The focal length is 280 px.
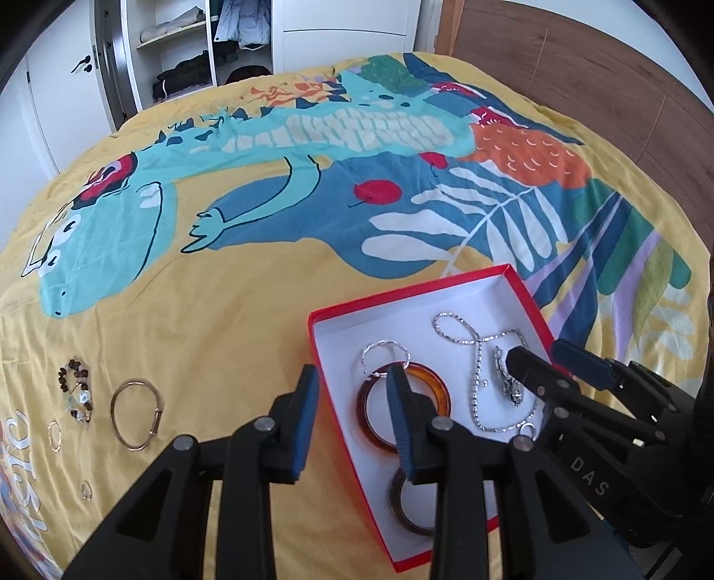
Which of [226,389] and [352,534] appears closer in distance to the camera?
[352,534]

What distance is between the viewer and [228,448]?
65mm

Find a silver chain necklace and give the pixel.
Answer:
(478, 362)

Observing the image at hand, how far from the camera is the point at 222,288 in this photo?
248 mm

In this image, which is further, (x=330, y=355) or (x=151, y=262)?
(x=151, y=262)

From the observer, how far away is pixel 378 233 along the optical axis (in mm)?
287

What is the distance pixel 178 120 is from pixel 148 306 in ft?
1.899

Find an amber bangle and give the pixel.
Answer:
(435, 391)

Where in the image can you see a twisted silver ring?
(384, 350)

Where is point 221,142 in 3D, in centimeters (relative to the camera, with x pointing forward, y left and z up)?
(41.1, 24.8, 29.9)

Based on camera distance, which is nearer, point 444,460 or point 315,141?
point 444,460

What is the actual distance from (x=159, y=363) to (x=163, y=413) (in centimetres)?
4.9

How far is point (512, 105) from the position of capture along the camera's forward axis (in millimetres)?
472

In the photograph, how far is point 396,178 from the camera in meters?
0.355

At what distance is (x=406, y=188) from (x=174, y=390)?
1.174 feet

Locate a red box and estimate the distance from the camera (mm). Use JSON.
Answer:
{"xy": [522, 292], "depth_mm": 232}

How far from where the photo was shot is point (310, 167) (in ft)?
1.181

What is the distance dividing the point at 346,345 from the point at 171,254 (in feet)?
0.745

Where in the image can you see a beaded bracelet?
(76, 393)

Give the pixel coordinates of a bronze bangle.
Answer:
[134, 411]

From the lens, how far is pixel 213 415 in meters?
0.191

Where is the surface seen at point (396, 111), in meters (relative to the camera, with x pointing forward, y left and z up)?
(0.516, -0.101, 0.435)

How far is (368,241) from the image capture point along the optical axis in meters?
0.282
